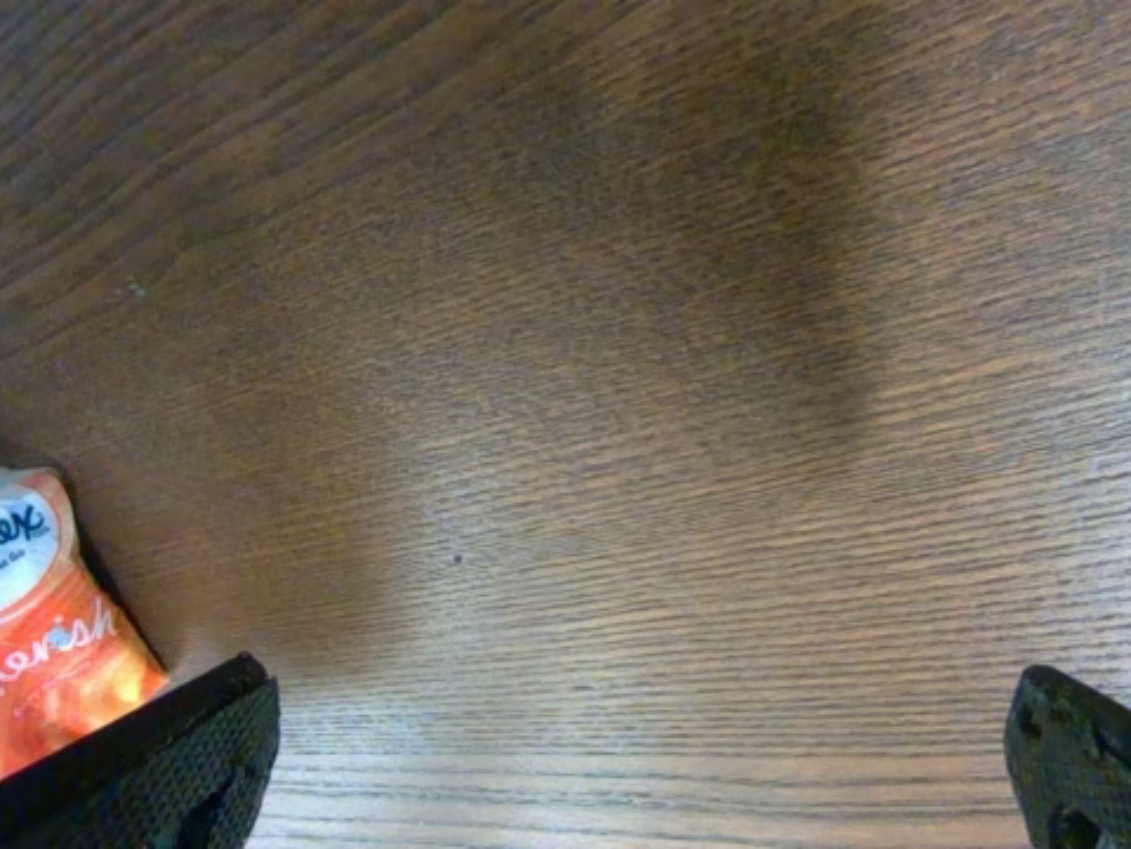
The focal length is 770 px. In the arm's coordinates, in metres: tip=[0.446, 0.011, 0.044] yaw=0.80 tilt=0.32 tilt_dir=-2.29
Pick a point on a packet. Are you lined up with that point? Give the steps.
Packet: pixel (24, 663)
Where the gripper would land: (726, 503)
Error right in the image ~ -0.167 m
Error up in the image ~ -0.062 m
Image right, in the arm's axes = (cos(yaw), sin(yaw)) = (cos(0.80), sin(0.80)) = (0.697, 0.717)
Image up, in the arm's axes = (-sin(yaw), cos(yaw)) = (-0.717, 0.697)
Move = error right * image right + error up * image up = -0.167 * (0.697, 0.717) + (-0.062) * (-0.717, 0.697) = (-0.072, -0.163) m
New position = tip + move = (0.446, 0.011) + (-0.072, -0.163) = (0.374, -0.152) m
Length of the move = sqrt((-0.072)**2 + (-0.163)**2) = 0.178 m
Lined up (within 0.02 m)? 0.178 >= 0.02, so no
